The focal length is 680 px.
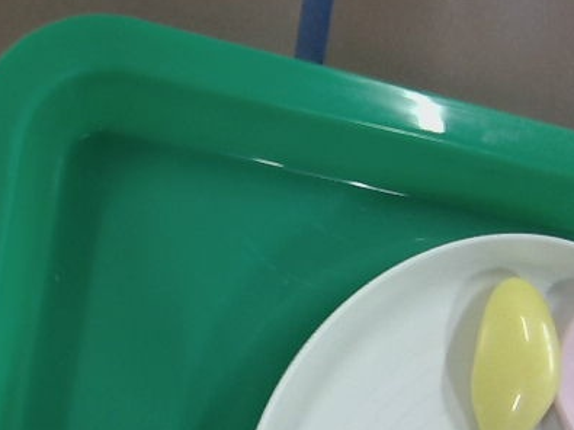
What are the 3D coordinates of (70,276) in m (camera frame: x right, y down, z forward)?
(-0.063, 0.018, 0.190)

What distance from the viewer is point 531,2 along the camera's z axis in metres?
0.254

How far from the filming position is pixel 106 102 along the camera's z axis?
0.182 meters

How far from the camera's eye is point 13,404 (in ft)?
0.582

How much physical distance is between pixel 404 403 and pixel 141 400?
81mm

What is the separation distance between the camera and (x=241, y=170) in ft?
0.690

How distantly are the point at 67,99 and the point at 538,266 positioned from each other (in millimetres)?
152

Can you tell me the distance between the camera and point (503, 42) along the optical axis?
0.249m

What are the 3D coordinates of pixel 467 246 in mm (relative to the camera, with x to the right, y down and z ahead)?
(54, 10, 209)

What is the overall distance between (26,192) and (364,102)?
9.2cm

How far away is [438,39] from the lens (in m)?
0.241

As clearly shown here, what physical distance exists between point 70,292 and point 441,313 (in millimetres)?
113

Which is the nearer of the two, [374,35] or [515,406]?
[515,406]

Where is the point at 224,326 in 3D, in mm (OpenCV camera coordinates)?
(-19, 34, 206)

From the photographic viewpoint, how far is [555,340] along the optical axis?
21.7 centimetres

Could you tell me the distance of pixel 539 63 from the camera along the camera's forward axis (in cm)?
25.4

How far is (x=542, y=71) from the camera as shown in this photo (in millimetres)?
254

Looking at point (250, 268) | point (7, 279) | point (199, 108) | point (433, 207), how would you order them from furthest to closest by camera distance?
point (433, 207)
point (250, 268)
point (199, 108)
point (7, 279)

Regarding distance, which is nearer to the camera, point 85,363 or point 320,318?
point 85,363

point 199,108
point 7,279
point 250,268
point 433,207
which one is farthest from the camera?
point 433,207

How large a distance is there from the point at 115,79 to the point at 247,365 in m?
0.095

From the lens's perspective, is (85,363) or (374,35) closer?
(85,363)

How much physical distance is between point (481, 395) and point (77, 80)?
0.496 feet
